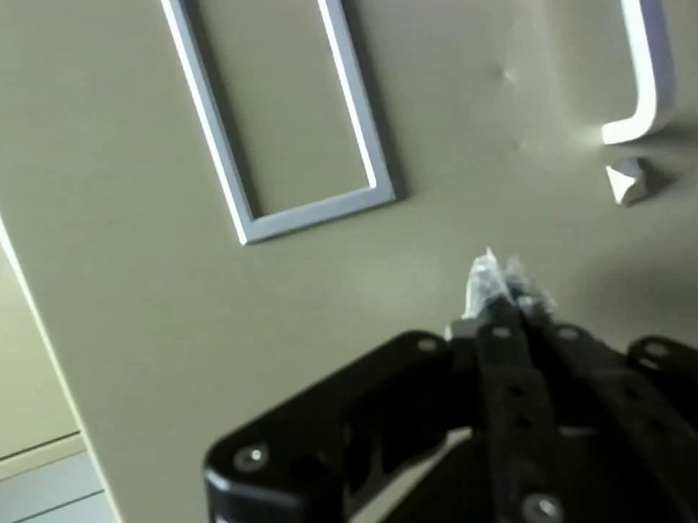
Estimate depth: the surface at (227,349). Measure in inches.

8 inches or so.

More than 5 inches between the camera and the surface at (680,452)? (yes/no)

no

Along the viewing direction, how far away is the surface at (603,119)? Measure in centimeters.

About 20 centimeters.

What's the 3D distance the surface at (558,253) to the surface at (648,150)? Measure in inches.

Roughly 2 inches in a straight line.

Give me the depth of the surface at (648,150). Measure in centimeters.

The depth is 20 centimeters.

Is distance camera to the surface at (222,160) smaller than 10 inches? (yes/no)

yes

